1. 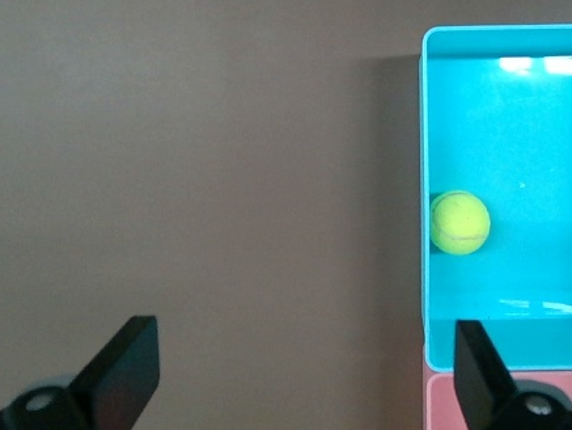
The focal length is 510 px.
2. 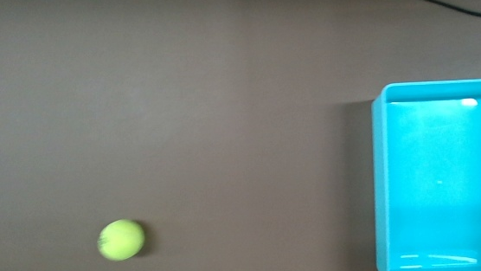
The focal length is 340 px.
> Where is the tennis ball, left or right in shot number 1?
right
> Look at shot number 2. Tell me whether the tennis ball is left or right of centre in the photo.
left
